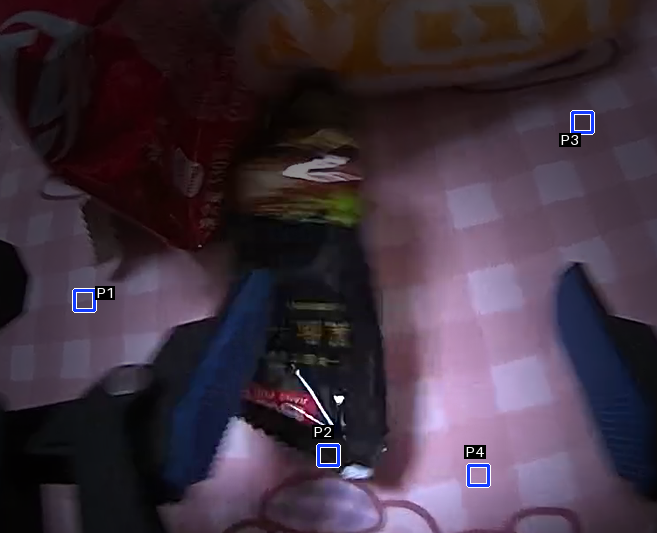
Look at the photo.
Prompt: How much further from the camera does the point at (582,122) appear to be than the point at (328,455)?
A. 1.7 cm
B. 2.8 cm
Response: B. 2.8 cm

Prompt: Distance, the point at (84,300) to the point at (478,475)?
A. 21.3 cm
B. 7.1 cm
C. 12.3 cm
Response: C. 12.3 cm

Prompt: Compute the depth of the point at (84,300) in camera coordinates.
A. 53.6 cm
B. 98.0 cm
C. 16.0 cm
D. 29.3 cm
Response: C. 16.0 cm

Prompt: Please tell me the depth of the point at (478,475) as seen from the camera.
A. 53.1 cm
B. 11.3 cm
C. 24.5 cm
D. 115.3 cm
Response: B. 11.3 cm

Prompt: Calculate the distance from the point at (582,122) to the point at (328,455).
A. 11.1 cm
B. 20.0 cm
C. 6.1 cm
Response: A. 11.1 cm

